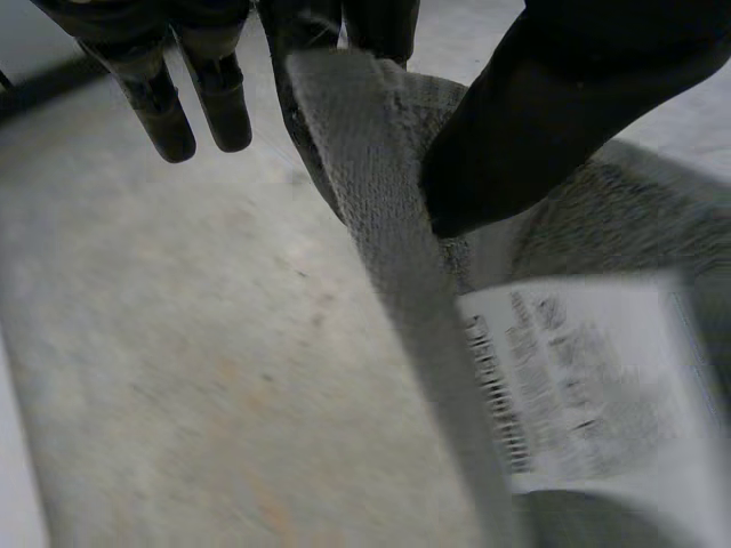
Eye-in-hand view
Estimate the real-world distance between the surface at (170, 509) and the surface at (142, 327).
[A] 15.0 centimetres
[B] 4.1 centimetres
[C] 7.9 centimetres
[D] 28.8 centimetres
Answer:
D
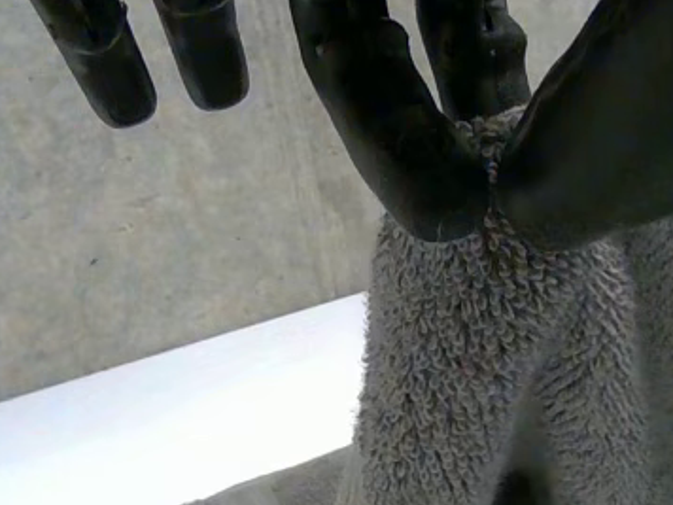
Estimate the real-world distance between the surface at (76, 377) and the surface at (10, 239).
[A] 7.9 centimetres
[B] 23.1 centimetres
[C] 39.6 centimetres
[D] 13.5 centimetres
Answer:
D
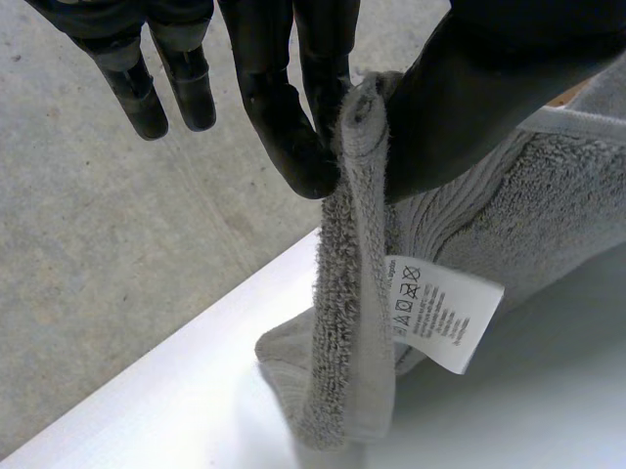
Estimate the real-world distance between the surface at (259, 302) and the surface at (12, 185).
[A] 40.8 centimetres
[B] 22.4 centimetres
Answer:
A
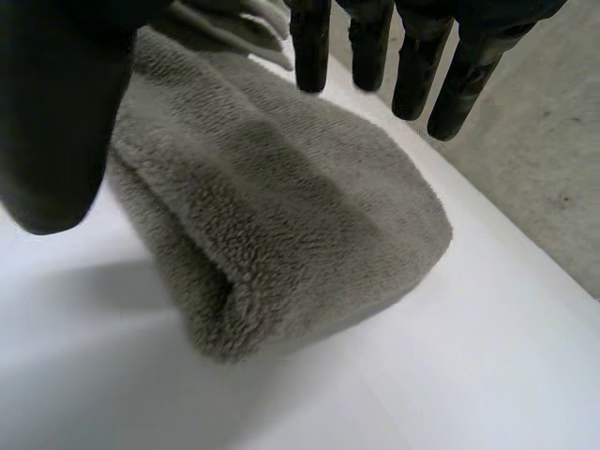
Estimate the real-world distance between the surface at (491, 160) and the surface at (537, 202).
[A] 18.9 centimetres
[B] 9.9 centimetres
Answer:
B
